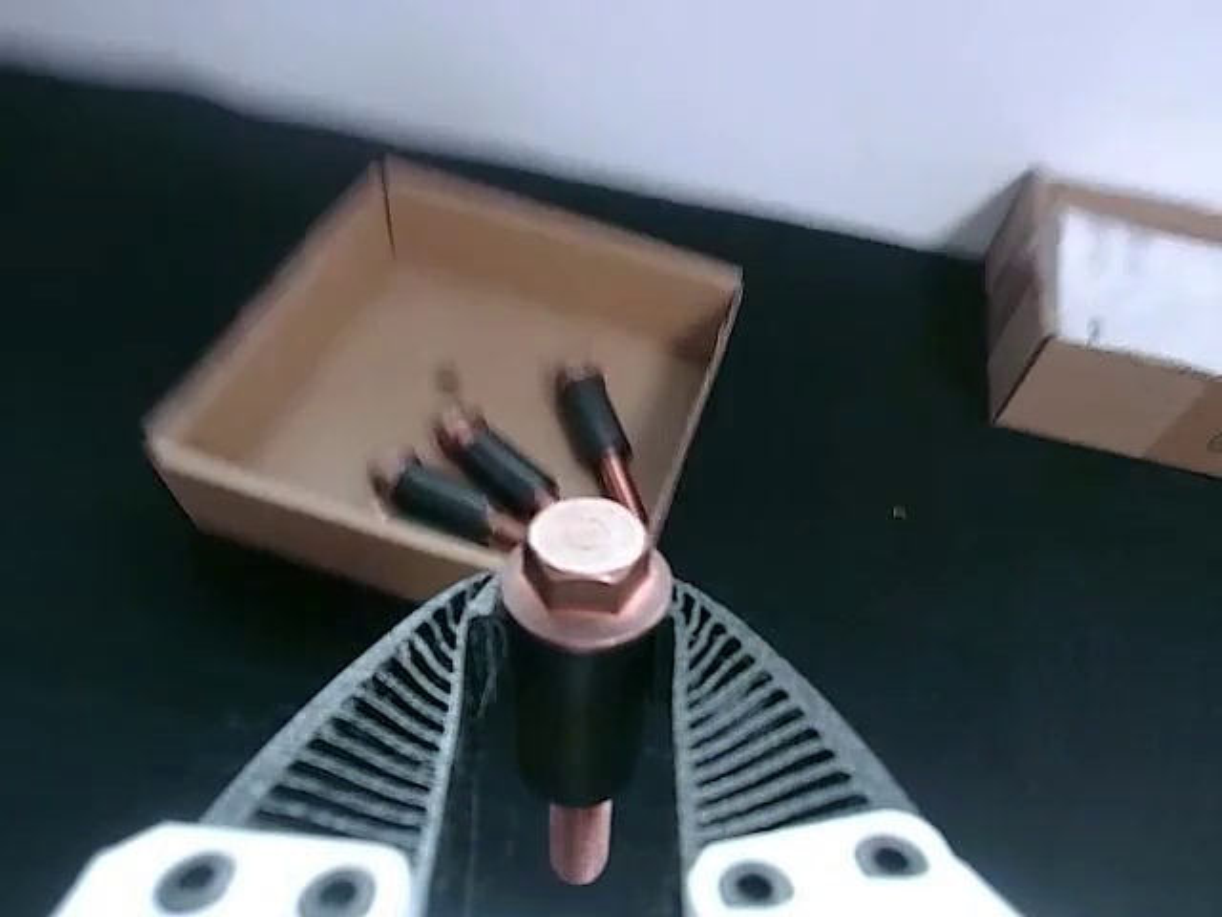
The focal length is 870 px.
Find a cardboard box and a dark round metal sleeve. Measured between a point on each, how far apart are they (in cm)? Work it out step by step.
Cardboard box: pixel (434, 277), depth ~ 36.9 cm
Dark round metal sleeve: pixel (579, 702), depth ~ 11.8 cm
Gap across the image ~ 12.7 cm
Depth gap = 36.9 - 11.8 = 25.1 cm
Total distance = sqrt(gap across the image**2 + depth gap**2) = sqrt(12.7**2 + 25.1**2) = 28.1 cm
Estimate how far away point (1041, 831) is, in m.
0.260
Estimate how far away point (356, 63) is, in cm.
43.1
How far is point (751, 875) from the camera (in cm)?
7.6
